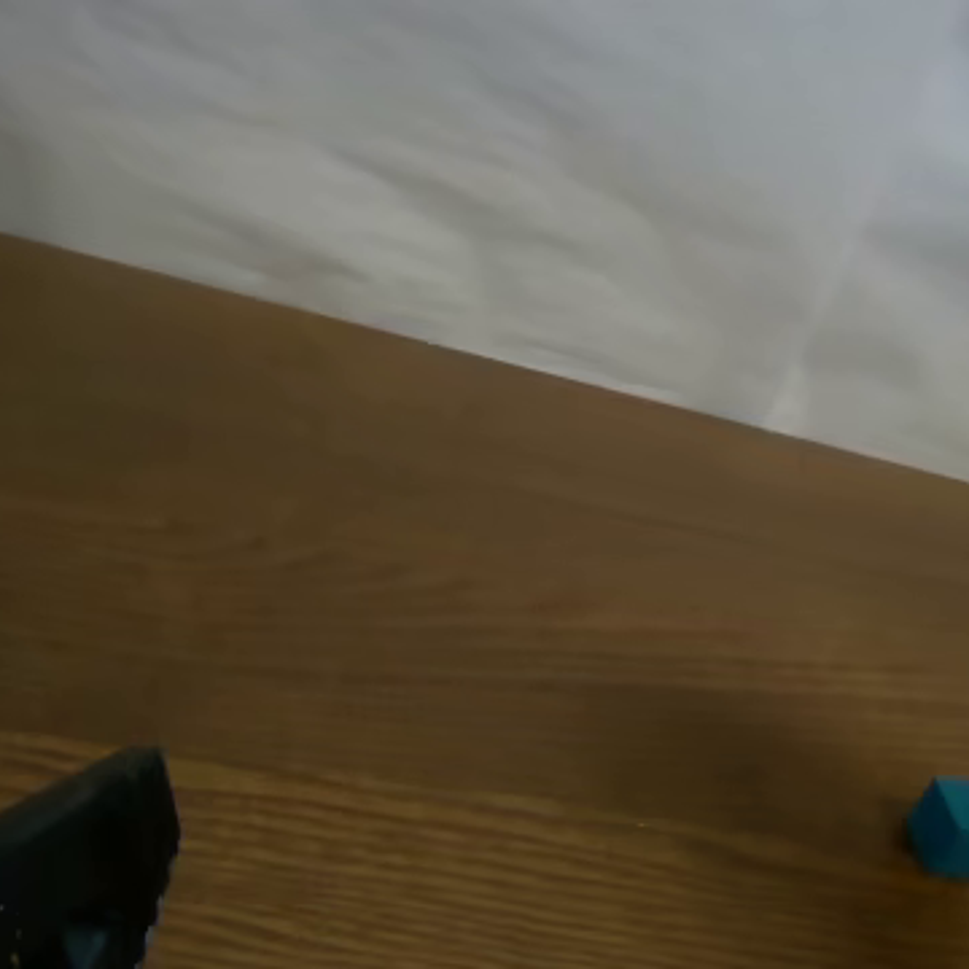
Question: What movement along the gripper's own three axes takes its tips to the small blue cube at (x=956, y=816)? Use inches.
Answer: 5.3 inches to the right, 7.5 inches down, 7.1 inches forward

